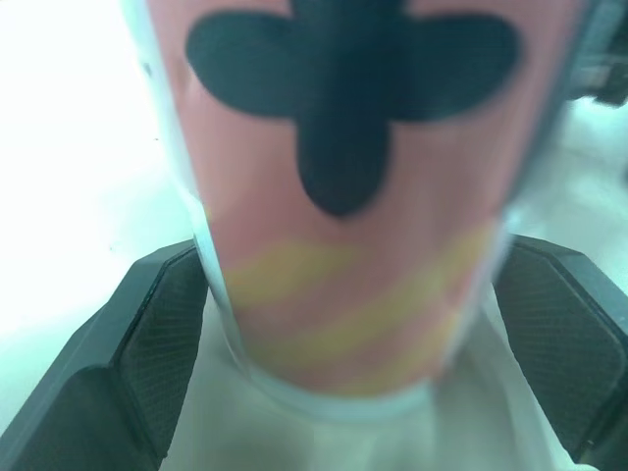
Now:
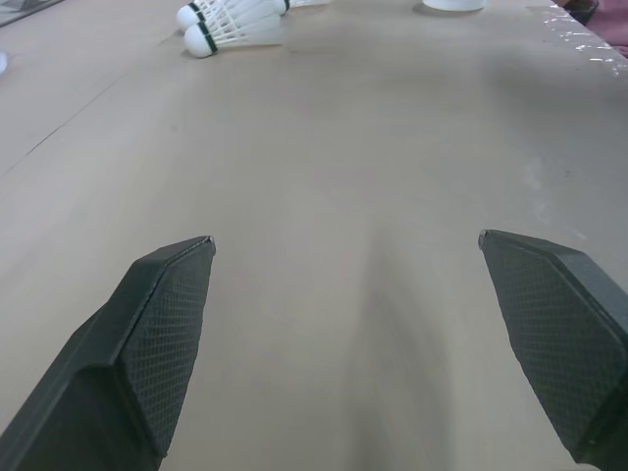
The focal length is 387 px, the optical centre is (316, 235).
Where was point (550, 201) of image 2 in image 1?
out of view
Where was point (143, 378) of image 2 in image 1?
on the gripper
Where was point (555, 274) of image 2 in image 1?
on the gripper
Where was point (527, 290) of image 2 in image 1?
on the gripper
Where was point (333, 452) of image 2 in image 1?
out of view
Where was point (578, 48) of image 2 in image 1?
out of view
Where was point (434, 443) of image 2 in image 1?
out of view
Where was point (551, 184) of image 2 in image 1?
out of view
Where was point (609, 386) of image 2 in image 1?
on the gripper
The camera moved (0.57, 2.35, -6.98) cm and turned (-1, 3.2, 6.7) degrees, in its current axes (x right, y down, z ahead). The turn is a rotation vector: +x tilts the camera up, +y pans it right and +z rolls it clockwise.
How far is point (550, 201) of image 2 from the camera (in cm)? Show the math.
Same point in image 1: out of view, so can't triangulate
Estimated depth ≈ 18.6 cm
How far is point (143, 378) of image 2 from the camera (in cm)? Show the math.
Same point in image 1: it moves with the camera, so can't triangulate
Estimated depth ≈ 6.1 cm
